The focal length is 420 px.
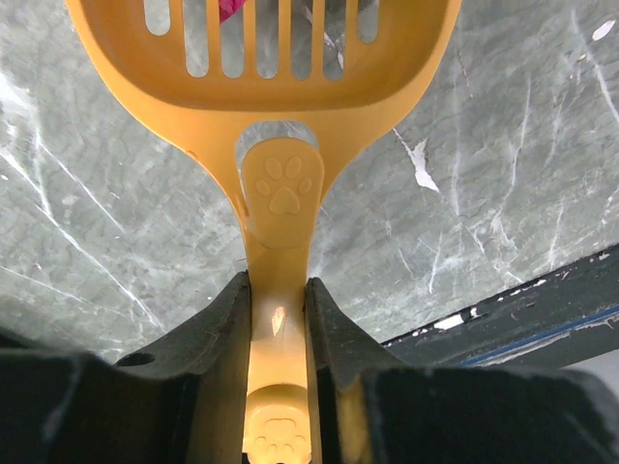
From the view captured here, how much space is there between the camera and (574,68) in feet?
0.562

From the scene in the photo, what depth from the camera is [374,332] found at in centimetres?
29.5

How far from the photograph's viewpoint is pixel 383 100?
118 millimetres

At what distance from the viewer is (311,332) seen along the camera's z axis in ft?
0.335

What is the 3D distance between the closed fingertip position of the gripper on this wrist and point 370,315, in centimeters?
14.7

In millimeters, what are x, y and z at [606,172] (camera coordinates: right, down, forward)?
(147, -29, 208)

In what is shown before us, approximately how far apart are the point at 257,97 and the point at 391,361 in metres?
0.084

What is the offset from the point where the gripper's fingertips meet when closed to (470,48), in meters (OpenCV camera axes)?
(0.072, -0.090, 0.015)

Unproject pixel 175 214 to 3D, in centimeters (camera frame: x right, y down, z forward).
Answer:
(-6.9, -0.9, 21.4)

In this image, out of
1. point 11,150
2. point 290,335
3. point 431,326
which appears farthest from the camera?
point 431,326

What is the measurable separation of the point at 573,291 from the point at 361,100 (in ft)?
0.752

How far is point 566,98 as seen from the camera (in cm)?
18.0

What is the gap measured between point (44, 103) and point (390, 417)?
19.2 centimetres

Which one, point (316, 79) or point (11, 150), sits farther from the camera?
point (11, 150)

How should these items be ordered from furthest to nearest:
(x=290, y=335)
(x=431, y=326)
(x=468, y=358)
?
(x=468, y=358) → (x=431, y=326) → (x=290, y=335)

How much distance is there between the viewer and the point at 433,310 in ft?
0.924

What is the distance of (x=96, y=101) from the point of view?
0.170 meters

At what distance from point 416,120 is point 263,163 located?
9.7cm

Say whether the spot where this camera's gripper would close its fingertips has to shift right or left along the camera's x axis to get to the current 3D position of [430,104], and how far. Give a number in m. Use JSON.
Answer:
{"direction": "right", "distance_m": 0.061}

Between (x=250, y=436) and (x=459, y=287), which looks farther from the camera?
(x=459, y=287)

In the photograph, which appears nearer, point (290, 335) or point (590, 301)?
point (290, 335)

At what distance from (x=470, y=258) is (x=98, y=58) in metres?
0.216

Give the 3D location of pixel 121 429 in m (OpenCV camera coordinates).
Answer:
(-0.022, 0.023, 0.047)

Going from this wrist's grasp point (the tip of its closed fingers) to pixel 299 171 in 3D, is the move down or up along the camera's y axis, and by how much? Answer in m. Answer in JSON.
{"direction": "up", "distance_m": 0.035}

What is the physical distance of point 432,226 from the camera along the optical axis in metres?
0.228

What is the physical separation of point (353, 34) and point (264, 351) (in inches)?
4.10

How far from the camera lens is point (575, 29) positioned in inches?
6.34
